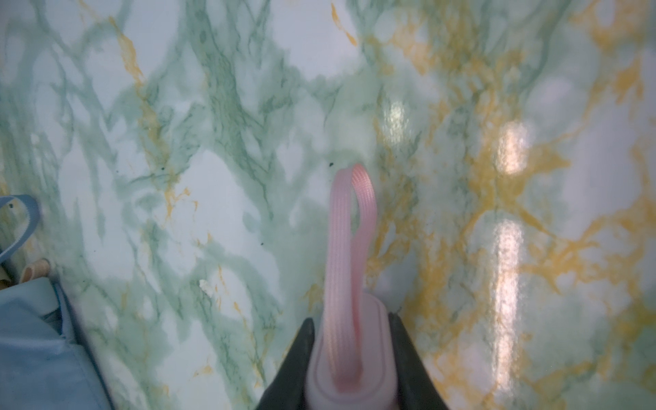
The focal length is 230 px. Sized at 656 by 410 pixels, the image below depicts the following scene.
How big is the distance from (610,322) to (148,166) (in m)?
0.23

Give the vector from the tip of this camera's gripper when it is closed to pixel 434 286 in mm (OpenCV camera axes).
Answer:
(40, -15, 6)

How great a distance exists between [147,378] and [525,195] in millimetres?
249

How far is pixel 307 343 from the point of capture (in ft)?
0.23

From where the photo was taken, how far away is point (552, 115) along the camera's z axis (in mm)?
84

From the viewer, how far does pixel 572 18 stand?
0.08 metres

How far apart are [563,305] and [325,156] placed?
0.368 feet

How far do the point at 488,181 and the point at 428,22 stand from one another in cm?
6.3

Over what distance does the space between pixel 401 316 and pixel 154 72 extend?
0.18 m

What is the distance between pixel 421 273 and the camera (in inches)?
4.01

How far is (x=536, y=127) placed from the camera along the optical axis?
8.5 cm

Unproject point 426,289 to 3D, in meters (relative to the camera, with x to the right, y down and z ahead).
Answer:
(0.038, 0.037, 0.102)

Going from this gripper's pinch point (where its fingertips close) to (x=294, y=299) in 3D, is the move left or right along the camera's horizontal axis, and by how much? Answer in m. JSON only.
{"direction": "left", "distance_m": 0.025}

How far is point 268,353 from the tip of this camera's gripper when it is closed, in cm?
6.2

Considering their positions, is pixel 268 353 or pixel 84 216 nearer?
pixel 268 353

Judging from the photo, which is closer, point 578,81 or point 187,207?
point 578,81

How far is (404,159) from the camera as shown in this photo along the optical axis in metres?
0.10

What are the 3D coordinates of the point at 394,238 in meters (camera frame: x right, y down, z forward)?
(0.024, 0.016, 0.103)

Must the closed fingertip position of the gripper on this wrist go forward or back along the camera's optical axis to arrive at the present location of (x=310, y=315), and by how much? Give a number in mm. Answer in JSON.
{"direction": "forward", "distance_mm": 24}

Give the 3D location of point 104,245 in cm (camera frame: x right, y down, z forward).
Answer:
(-16.2, 2.9, 15.6)

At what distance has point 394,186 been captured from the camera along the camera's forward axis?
0.10 metres

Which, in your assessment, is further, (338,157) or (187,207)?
(187,207)

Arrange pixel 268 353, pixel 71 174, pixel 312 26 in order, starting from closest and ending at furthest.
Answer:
pixel 312 26, pixel 268 353, pixel 71 174

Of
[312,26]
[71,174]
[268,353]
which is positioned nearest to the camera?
[312,26]

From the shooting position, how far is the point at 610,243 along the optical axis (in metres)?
0.08

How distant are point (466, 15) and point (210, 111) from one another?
0.408 feet

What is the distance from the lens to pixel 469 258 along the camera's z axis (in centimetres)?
9.6
